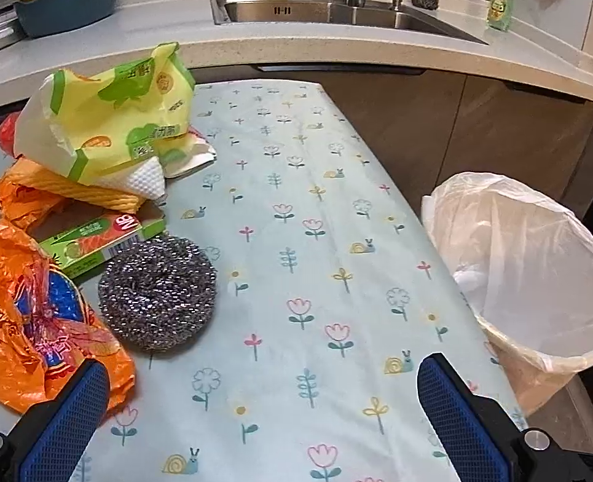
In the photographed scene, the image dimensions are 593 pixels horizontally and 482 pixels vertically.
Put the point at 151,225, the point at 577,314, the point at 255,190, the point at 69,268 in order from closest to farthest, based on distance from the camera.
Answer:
the point at 69,268
the point at 151,225
the point at 255,190
the point at 577,314

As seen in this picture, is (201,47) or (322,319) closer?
(322,319)

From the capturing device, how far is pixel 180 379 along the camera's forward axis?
0.654ft

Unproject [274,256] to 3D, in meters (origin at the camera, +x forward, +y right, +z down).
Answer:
(0.273, -0.016, 0.011)

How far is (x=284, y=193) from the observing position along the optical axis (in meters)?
0.326

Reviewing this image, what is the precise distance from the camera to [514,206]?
1.338 ft

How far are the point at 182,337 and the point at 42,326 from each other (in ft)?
0.303

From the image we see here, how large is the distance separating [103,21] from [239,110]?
0.567m

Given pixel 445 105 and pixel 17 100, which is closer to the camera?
pixel 17 100

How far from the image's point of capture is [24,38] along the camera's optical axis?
2.204 ft

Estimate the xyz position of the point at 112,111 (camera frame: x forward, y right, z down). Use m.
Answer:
(0.259, -0.141, -0.102)

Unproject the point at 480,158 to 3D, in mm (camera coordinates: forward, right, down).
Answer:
(772, 414, -186)

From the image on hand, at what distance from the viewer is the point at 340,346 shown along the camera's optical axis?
0.221 meters

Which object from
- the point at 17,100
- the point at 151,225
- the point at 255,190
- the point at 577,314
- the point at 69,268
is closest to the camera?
the point at 69,268

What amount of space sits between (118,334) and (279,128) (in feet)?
0.952

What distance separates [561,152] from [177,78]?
95.5 cm

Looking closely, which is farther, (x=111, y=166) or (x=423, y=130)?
(x=423, y=130)

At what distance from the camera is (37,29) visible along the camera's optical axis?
2.036ft

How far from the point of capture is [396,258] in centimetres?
27.6

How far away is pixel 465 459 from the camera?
0.077 meters

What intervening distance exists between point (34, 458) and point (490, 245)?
50.0 cm

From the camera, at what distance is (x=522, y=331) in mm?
450

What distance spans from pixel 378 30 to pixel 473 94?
0.223 metres
